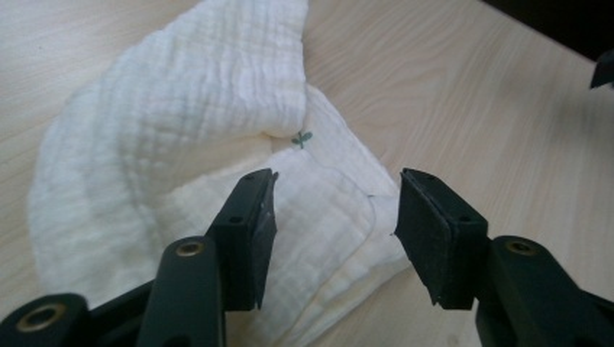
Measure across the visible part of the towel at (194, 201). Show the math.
True span ≈ 16.5 cm
Edge pixels: (40, 276), (346, 128)
Span in the image = √((346 − 40)² + (276 − 128)²) = 340 px
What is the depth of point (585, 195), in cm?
22.2
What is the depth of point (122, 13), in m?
0.220
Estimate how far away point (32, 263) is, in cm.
12.3
